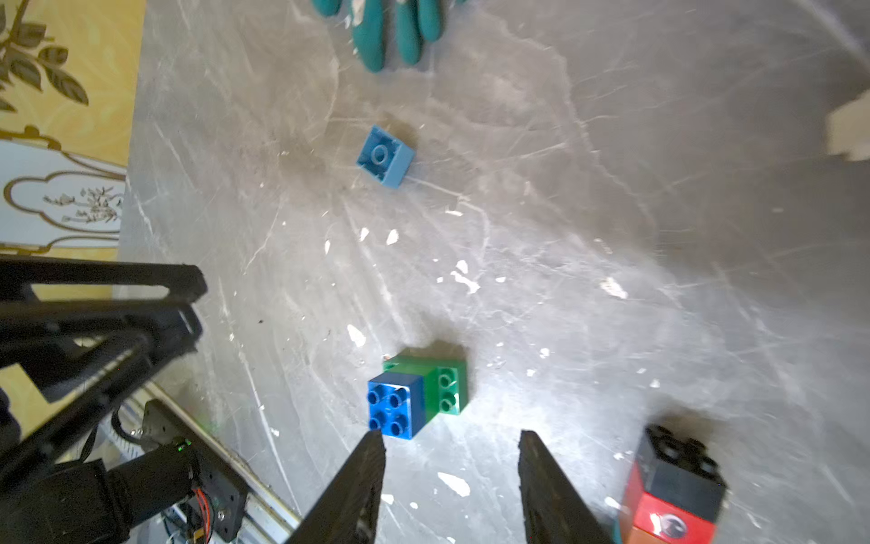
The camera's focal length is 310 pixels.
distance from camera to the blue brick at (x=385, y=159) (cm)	22.9
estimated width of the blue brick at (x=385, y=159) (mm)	38
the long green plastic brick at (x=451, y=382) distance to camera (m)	0.215
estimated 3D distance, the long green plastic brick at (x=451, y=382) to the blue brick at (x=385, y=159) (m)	0.159
